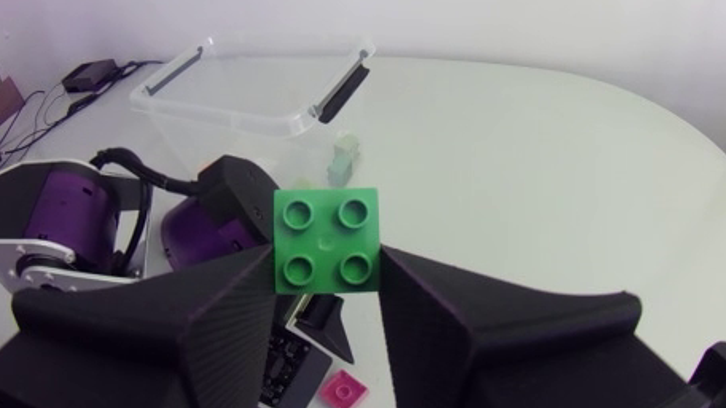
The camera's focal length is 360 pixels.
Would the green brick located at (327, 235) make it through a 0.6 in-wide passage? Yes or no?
No
